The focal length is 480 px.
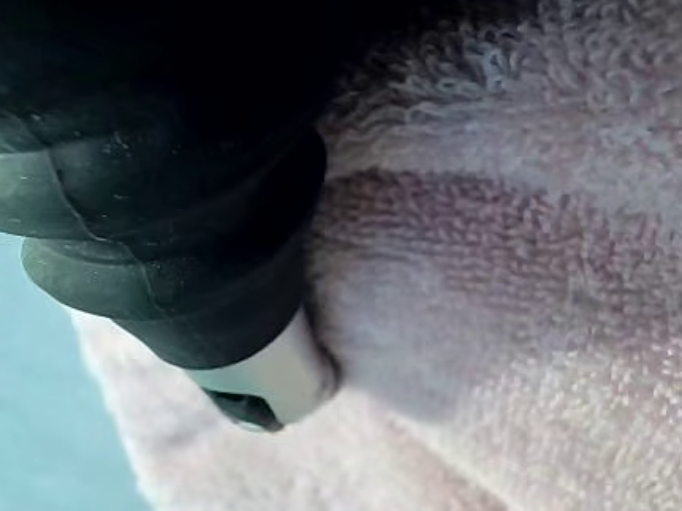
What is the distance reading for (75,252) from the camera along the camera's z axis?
0.206 ft

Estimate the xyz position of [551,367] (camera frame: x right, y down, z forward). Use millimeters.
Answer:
(35, 19, 79)

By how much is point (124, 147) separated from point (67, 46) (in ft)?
0.047

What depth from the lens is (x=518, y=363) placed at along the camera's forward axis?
0.081 meters

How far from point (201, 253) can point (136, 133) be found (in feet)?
0.052

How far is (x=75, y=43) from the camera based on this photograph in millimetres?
42

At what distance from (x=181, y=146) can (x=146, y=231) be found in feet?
0.038

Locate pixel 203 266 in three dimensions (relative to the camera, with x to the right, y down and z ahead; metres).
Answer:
(-0.017, 0.001, 0.061)

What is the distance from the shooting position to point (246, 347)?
7.3 cm

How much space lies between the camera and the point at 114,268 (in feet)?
0.202

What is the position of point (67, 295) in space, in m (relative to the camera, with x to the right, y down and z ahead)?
(-0.037, 0.005, 0.067)

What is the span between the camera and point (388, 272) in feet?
0.266

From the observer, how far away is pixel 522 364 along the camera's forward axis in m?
0.081

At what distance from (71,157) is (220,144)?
0.051 feet

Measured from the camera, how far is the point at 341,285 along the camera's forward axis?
0.280 ft

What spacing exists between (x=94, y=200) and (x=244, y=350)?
0.031 meters

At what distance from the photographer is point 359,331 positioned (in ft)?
0.296
